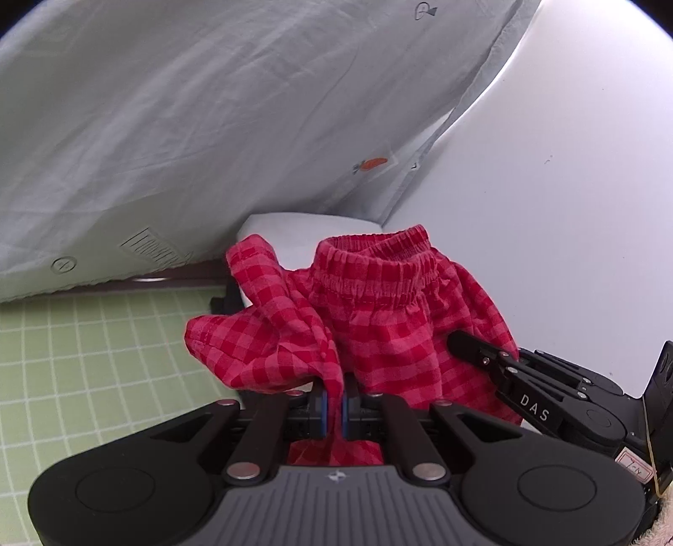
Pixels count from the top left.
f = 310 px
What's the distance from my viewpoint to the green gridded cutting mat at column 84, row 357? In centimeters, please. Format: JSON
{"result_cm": 26.8}
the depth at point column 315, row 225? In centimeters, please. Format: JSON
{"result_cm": 43.4}
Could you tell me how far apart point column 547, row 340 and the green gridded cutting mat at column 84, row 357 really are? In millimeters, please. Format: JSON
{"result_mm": 562}
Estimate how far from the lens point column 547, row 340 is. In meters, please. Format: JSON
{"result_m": 0.347}
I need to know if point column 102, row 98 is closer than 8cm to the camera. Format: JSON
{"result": false}
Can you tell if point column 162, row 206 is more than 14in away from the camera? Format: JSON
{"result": false}
